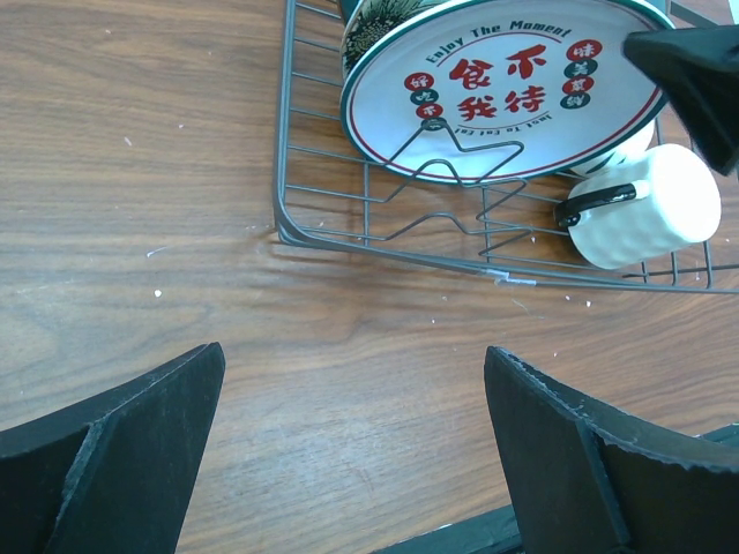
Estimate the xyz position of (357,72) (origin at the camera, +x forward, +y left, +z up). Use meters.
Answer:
(0.246, 0.011, 0.115)

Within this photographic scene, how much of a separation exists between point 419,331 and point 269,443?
138 millimetres

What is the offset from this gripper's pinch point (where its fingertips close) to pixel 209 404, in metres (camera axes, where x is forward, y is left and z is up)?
(-0.012, 0.043, -0.013)

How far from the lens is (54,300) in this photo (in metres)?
0.26

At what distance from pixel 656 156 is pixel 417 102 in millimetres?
199

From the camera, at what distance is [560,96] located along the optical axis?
11.31 inches

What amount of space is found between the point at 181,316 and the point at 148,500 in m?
0.20

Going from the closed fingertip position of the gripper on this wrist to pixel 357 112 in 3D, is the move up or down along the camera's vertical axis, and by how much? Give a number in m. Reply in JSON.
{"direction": "up", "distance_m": 0.130}

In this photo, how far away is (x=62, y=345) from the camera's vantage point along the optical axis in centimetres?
26.0

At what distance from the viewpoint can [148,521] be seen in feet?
0.33

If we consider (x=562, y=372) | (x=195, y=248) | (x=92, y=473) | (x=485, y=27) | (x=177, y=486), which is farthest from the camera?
(x=562, y=372)

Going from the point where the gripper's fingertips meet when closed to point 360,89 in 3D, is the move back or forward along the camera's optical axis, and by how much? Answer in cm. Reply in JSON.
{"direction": "forward", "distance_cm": 11.5}

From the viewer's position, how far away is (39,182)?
10.61 inches

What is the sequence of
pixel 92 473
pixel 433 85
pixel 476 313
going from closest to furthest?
pixel 92 473 → pixel 433 85 → pixel 476 313

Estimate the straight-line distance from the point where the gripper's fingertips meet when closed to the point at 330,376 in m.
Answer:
0.18

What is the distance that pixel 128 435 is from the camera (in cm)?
9.1

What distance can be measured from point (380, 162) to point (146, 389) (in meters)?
0.26

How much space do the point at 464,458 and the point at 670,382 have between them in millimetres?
262

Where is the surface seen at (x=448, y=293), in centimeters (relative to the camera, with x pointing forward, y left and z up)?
(37.2, -5.9, -1.1)

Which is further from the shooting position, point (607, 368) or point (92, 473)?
point (607, 368)

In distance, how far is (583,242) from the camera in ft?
1.30

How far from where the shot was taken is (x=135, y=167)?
0.29 m

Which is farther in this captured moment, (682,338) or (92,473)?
(682,338)

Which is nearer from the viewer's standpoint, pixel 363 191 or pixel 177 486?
pixel 177 486

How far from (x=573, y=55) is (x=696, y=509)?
0.857 feet

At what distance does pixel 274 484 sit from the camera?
294 millimetres

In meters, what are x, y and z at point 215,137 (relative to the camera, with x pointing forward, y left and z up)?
(0.317, 0.114, 0.101)
